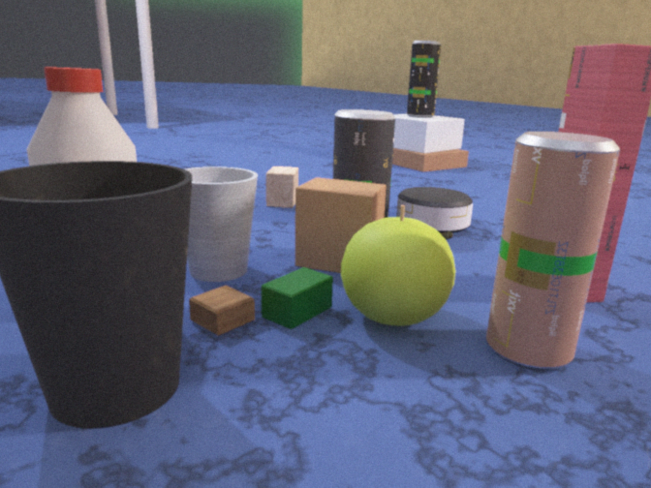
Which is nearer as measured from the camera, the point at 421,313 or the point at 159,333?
the point at 159,333

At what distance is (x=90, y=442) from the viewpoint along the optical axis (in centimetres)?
22.7

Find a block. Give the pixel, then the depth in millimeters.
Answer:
(296, 297), 322 millimeters

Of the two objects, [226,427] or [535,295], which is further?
[535,295]

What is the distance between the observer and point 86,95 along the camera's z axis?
30.5cm

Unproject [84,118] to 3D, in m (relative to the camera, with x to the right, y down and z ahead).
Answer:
(-0.142, -0.074, 0.302)

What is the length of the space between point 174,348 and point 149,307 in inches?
1.38

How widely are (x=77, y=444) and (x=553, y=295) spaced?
0.808 ft

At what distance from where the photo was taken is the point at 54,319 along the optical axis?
0.210 meters

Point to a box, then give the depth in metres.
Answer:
[427, 134], 0.868 metres

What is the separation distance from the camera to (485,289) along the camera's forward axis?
1.300ft

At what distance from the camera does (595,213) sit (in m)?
0.252

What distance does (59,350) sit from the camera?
217 mm

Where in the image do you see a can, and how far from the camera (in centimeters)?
[423,78], 88.8 centimeters

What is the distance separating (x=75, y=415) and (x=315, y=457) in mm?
112

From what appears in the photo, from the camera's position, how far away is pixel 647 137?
160.3cm

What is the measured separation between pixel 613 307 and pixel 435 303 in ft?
0.539

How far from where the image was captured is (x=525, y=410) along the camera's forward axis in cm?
25.2

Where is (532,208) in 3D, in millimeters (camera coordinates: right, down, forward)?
(111, -19, 259)

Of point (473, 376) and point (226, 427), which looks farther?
point (473, 376)
